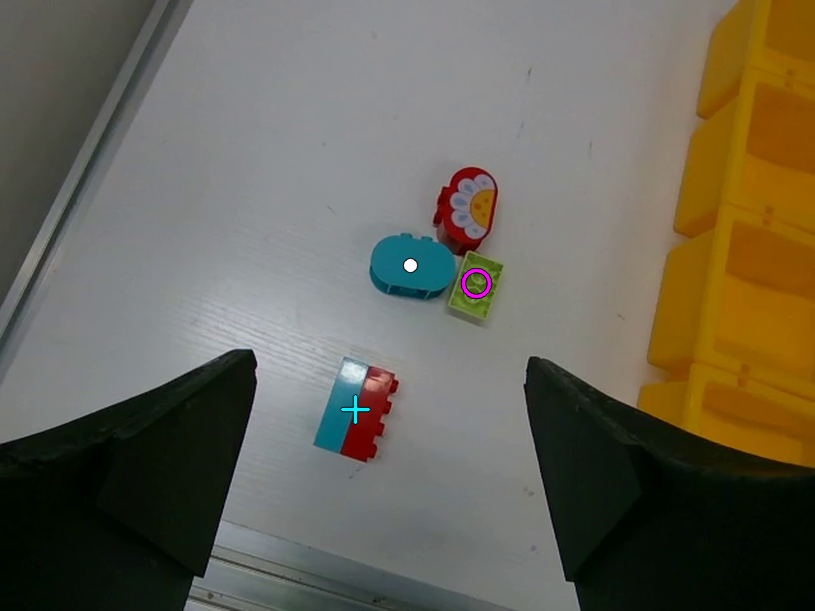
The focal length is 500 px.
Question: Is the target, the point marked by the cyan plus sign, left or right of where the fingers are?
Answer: Left.

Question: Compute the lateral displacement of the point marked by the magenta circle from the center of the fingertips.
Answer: 5.7 centimetres right.

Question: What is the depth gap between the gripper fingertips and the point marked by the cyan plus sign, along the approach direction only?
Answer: 8.4 centimetres.

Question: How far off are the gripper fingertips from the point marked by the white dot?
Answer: 22.5 centimetres.

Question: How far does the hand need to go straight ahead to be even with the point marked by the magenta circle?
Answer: 17.6 centimetres.

